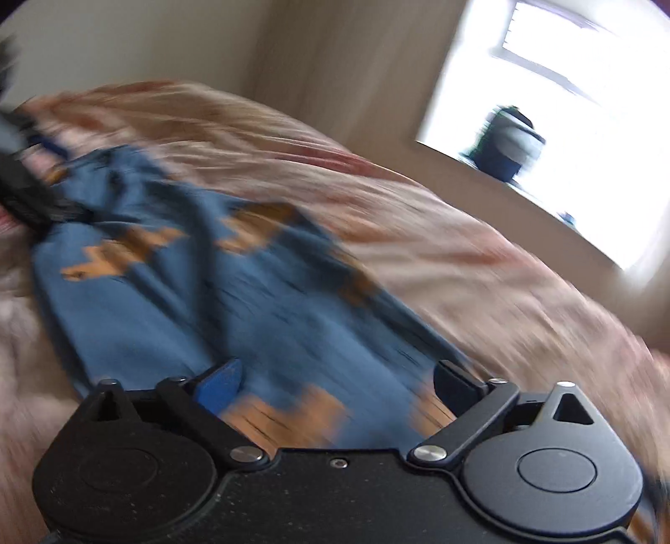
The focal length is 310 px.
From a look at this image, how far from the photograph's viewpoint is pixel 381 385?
0.560ft

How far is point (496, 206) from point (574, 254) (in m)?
0.488

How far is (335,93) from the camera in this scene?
151.2 cm

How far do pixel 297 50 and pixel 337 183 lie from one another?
1.828m

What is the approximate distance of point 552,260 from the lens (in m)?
1.326

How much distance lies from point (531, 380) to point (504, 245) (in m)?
0.237

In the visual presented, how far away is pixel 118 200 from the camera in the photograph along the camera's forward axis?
9.06 inches

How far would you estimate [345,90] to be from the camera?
4.814 ft

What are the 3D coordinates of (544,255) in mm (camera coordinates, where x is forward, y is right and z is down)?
(1341, 1041, -180)

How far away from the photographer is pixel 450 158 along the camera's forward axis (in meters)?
1.447

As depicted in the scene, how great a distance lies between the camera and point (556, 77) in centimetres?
137.2

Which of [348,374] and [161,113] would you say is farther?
[161,113]

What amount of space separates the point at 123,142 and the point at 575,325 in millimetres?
687

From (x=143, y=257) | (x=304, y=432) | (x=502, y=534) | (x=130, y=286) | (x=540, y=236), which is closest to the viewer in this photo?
(x=502, y=534)

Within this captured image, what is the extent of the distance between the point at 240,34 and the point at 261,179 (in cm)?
213.4

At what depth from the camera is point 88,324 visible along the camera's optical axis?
5.17 inches

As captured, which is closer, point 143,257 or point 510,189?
point 143,257

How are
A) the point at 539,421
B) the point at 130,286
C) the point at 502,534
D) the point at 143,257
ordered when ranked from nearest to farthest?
the point at 502,534 → the point at 539,421 → the point at 130,286 → the point at 143,257

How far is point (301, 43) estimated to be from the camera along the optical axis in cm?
151.0

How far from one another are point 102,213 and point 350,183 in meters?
0.297

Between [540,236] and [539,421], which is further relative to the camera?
[540,236]

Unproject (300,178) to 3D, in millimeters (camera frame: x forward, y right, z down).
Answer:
(362, -48, -136)

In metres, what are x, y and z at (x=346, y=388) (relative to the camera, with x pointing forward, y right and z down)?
(0.163, 0.003, 0.053)
